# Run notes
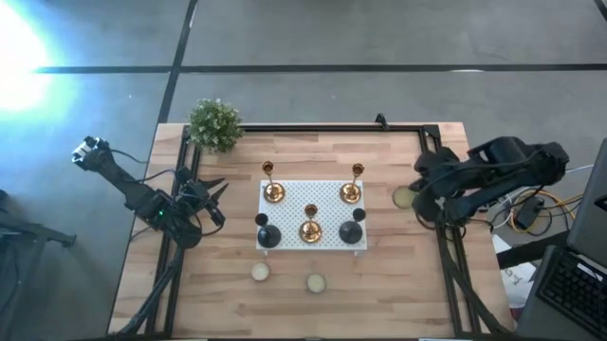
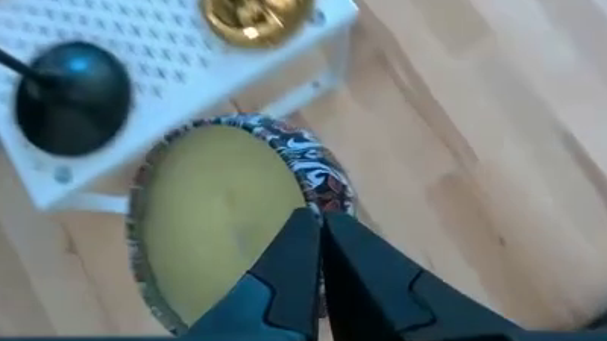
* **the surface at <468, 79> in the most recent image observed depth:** 41.9 cm
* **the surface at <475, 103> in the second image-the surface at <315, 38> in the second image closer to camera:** the surface at <315, 38> in the second image
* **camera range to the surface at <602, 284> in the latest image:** 39.8 cm
